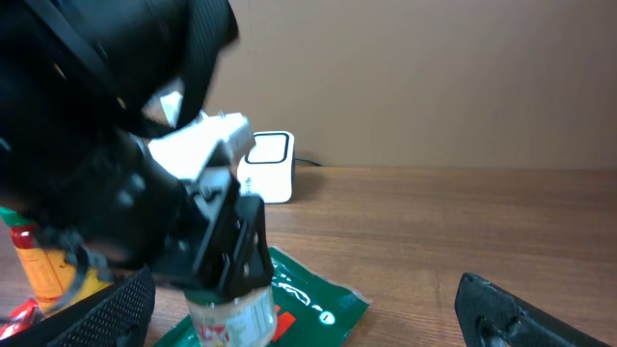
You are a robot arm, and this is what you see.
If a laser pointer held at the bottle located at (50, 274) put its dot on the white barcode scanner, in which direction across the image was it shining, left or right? right
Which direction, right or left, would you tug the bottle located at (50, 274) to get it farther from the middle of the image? left
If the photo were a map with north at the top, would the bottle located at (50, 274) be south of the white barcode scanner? yes
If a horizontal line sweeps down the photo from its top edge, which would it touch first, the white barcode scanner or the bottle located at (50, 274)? the white barcode scanner
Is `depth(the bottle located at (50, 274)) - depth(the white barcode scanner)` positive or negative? negative
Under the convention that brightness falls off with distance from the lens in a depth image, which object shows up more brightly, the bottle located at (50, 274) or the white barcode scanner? the bottle
